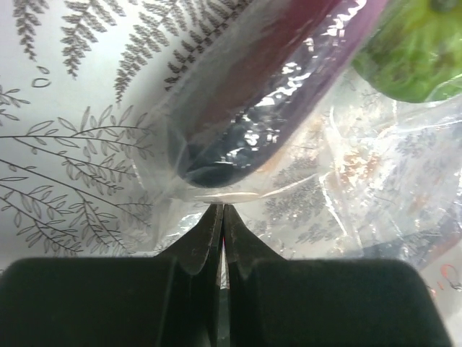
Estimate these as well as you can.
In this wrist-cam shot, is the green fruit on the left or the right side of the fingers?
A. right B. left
A. right
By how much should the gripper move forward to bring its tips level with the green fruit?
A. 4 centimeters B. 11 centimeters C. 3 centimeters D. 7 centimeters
A. 4 centimeters
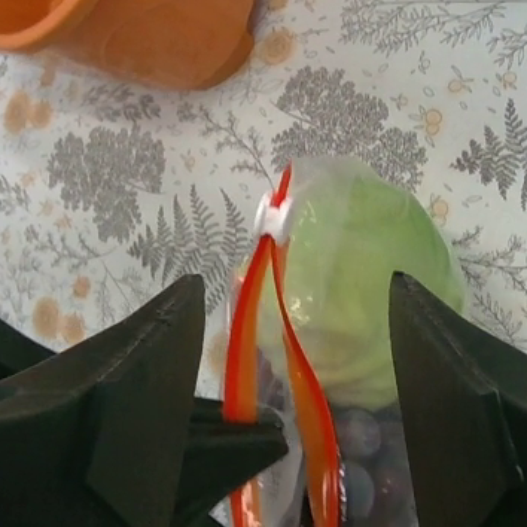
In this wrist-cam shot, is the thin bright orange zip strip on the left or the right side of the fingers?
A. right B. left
B. left
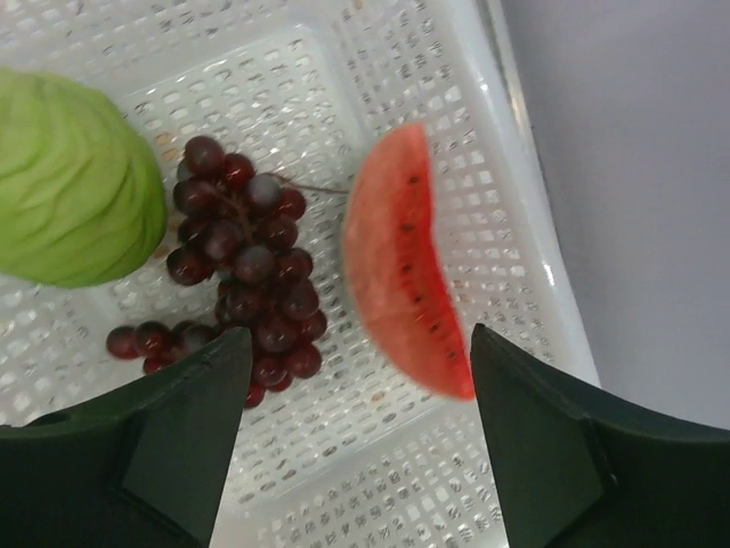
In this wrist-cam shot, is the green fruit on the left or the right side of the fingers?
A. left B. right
A. left
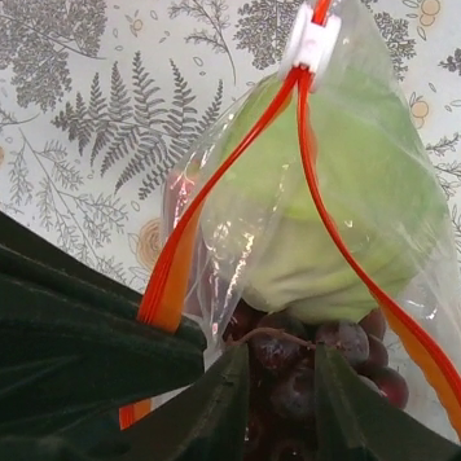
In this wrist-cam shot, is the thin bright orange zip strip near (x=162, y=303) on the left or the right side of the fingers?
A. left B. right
A. left
